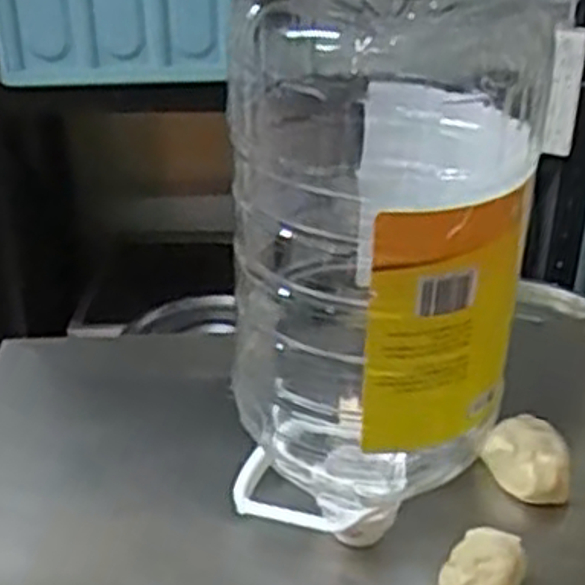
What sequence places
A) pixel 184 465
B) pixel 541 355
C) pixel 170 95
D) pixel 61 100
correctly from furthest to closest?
pixel 61 100 > pixel 170 95 > pixel 541 355 > pixel 184 465

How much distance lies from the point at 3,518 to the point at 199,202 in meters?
1.552

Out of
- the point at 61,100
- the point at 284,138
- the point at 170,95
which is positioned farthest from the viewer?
the point at 61,100

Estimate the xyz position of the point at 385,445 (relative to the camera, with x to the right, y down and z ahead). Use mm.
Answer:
(47, 77, 486)

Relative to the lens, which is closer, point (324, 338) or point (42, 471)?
point (324, 338)

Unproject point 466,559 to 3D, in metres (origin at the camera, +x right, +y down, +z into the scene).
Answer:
(0.104, 0.160, 0.576)

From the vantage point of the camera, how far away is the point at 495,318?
46.5 centimetres

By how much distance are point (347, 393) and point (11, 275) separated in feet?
4.287

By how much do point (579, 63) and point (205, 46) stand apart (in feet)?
1.893

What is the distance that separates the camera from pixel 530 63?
0.445 meters

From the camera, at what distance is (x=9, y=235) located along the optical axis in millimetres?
1683

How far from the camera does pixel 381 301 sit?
439 mm

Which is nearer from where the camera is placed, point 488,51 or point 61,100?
point 488,51

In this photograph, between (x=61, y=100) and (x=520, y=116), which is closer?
(x=520, y=116)

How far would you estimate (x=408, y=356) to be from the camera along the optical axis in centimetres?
45.9

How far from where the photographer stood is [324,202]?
0.426 m

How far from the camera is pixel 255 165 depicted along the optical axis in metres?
0.444

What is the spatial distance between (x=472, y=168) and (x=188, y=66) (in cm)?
101.7

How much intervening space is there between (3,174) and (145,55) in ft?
1.079

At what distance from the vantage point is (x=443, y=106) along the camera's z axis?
51.8 centimetres

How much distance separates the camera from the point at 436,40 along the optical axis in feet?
1.528

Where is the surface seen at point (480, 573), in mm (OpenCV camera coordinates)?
(111, 166, 570)

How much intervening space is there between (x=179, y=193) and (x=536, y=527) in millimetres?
1679
